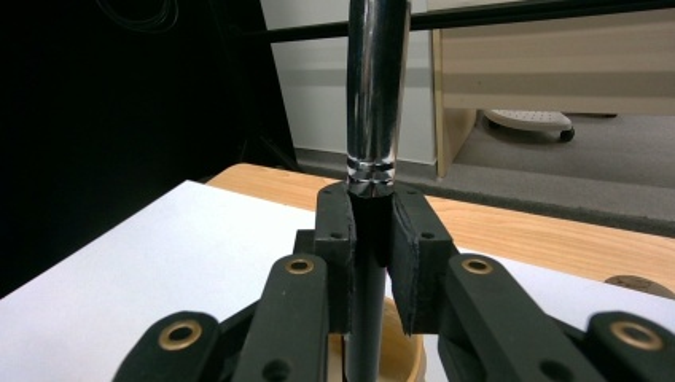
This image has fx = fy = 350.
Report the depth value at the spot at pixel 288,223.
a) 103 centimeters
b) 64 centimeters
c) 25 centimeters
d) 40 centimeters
d
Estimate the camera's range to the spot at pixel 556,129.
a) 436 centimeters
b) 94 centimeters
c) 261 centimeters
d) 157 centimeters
d
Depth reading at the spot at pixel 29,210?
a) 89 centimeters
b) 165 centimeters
a
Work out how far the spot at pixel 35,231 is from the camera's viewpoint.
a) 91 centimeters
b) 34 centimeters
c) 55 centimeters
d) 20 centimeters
a
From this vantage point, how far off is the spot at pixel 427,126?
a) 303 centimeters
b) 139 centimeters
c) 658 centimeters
b
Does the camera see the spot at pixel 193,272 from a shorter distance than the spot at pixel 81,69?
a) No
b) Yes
b
